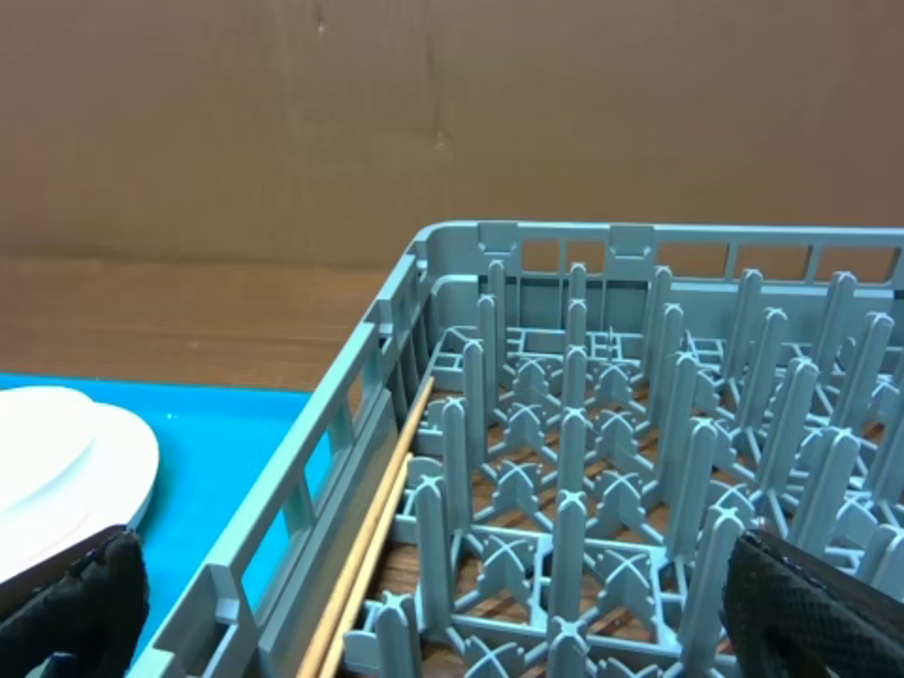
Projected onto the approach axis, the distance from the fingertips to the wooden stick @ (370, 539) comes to 6.2 inches.
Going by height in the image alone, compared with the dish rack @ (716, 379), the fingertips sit lower.
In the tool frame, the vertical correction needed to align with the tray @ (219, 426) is 6.3 inches down.
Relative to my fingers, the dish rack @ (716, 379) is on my right.
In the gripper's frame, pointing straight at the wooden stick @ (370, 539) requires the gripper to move down.
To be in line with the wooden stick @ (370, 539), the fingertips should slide 1.2 inches to the left.
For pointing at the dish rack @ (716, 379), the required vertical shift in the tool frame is down.
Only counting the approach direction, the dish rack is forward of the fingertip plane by 11.8 inches.
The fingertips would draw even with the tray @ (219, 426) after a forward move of 11.1 inches.
